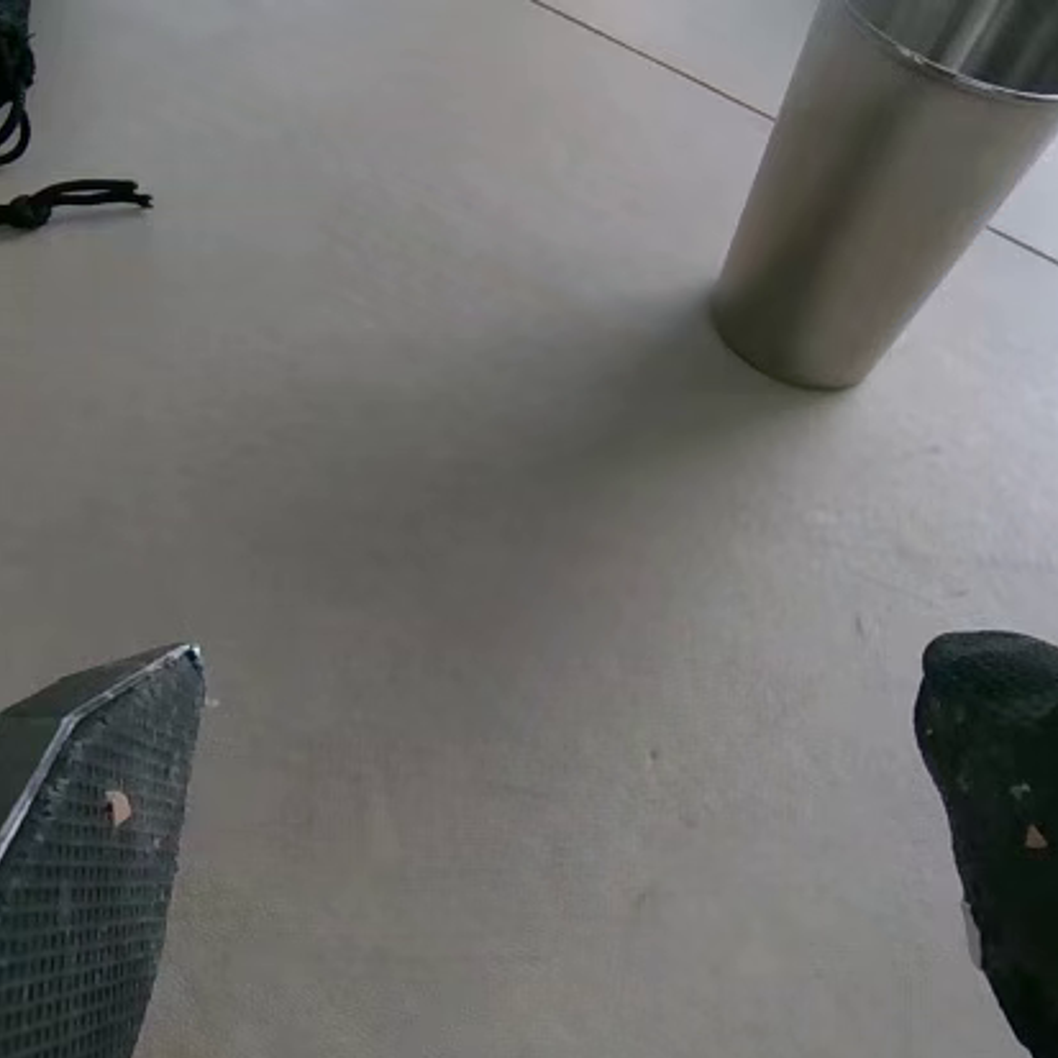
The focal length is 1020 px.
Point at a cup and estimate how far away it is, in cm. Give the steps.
Location: (900, 178)
Edges: (790, 80), (975, 235)
Span in the image = √((975 - 790)² + (235 - 80)²) = 241 px
Actual span ≈ 5.8 cm
Distance from the camera = focal length × actual span / span in the image = 1020 × 5.8 / 241 = 24.5 cm
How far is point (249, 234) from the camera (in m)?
0.262
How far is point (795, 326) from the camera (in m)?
0.264
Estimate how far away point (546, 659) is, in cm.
20.5
